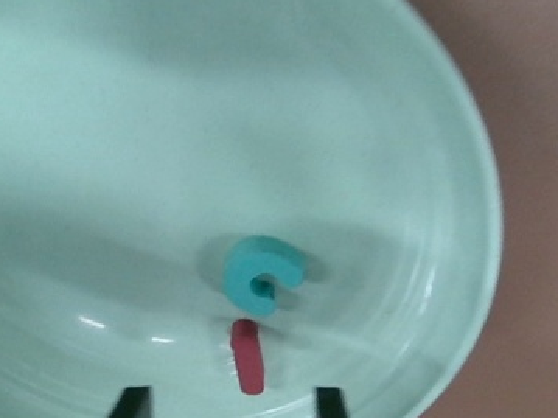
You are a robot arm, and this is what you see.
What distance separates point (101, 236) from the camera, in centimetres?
18.2 centimetres
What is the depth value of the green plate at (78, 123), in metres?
0.164 metres
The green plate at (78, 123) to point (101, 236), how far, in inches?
1.4 inches
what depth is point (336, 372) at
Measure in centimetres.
19.8 centimetres
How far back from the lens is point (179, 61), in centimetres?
15.5 centimetres
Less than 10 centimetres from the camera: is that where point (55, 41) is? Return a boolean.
False
